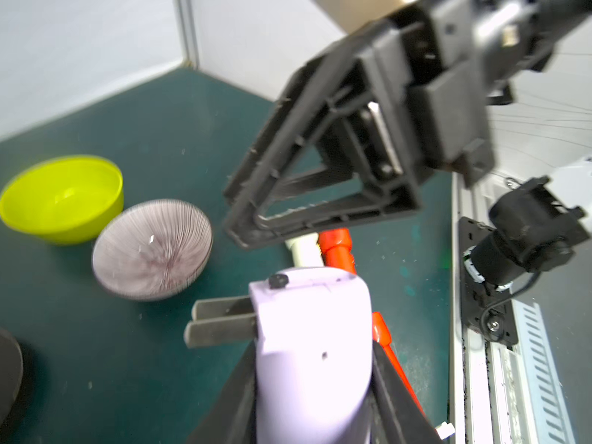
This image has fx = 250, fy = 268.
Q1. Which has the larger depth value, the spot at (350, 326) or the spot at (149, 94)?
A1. The spot at (149, 94).

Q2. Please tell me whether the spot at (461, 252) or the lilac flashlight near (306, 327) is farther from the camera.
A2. The spot at (461, 252).

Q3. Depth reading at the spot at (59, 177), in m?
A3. 0.339 m.

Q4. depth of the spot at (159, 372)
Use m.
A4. 0.256 m.

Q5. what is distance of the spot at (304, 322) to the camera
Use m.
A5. 0.070 m.

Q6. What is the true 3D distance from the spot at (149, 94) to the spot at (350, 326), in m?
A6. 0.653 m.

